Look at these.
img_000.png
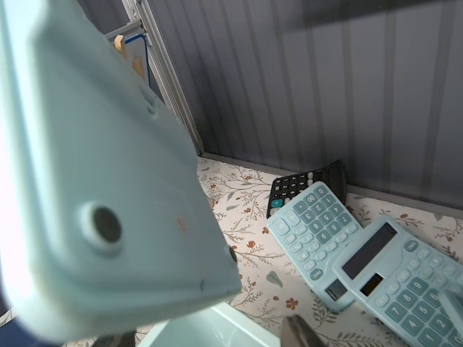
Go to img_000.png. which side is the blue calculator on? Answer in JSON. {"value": "right"}
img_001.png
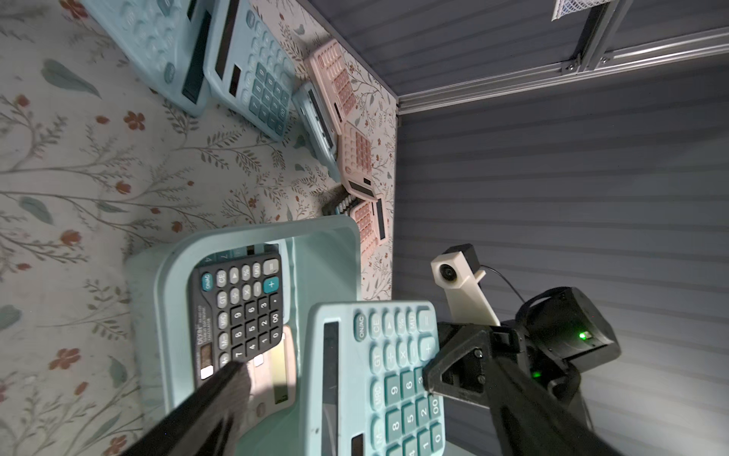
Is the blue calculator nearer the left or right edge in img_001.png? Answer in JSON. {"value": "left"}
